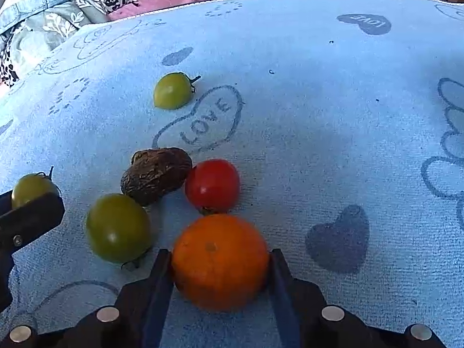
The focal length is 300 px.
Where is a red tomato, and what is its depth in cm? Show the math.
Position in the image: (211, 185)
Edge pixels: (184, 188), (240, 184)
Apparent span = √((240 - 184)² + (188 - 184)²) = 56 px
Actual span ≈ 2.8 cm
Distance from the camera = focal length · actual span / apparent span = 300 · 2.8 / 56 = 15.0 cm
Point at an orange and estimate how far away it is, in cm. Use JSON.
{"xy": [221, 267], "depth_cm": 10.2}
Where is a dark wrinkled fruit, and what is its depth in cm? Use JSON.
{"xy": [157, 176], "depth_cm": 14.5}
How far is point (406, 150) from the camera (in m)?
0.15
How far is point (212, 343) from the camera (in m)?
0.11
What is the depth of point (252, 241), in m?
0.11
